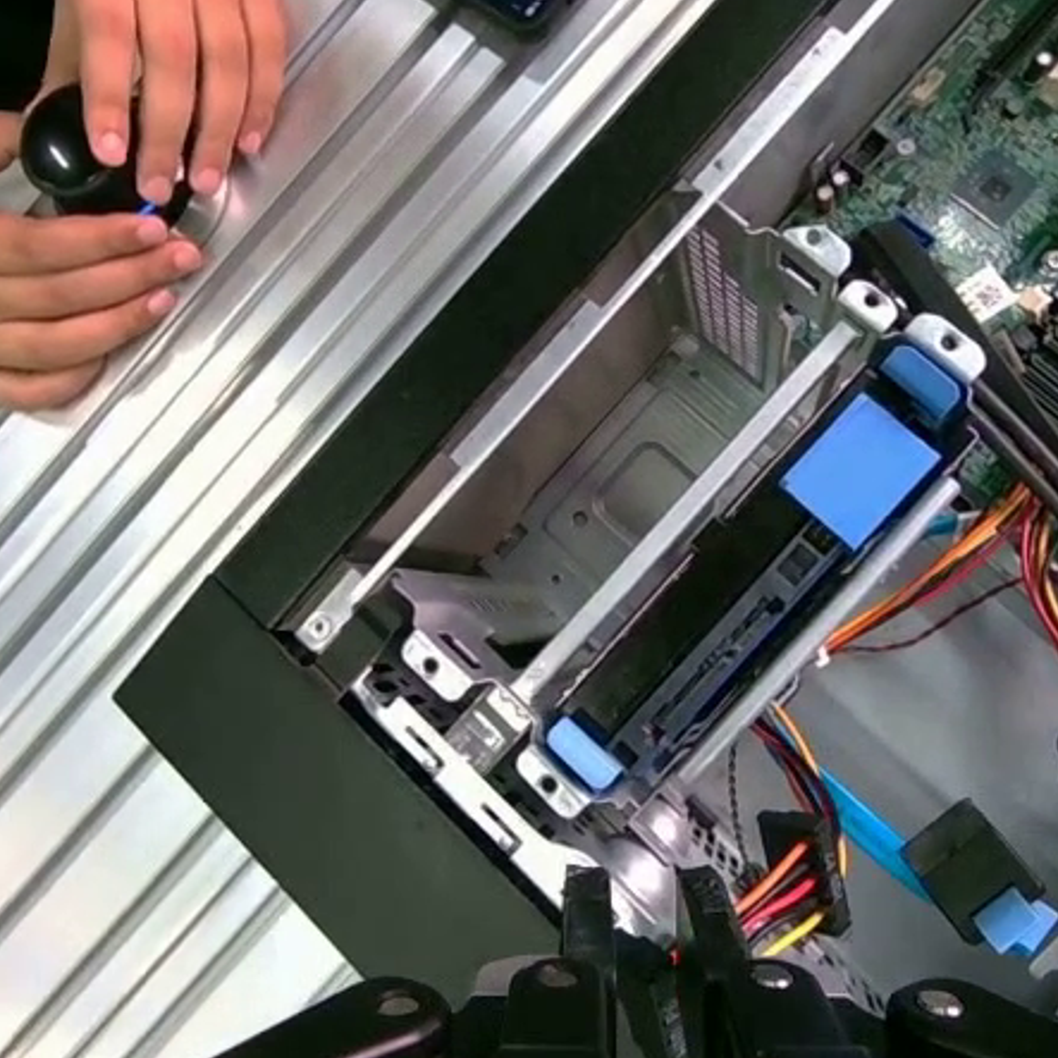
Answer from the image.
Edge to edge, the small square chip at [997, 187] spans 0.022 metres.
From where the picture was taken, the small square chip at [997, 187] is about 0.331 metres away.
